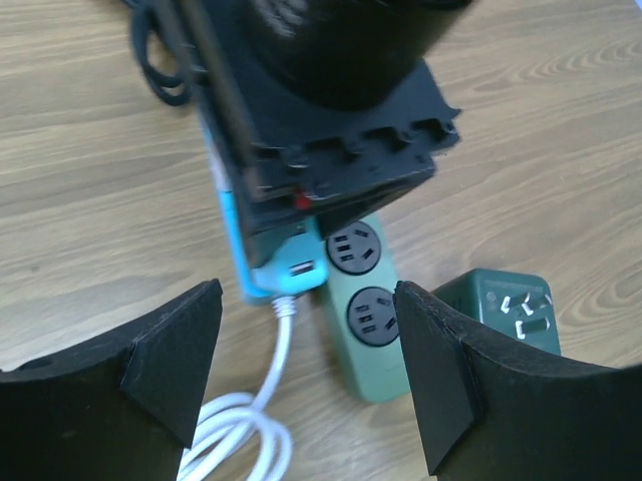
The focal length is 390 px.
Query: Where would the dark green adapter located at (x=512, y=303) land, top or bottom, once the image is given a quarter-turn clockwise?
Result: Bottom
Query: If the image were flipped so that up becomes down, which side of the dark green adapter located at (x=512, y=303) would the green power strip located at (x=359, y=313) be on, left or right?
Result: Left
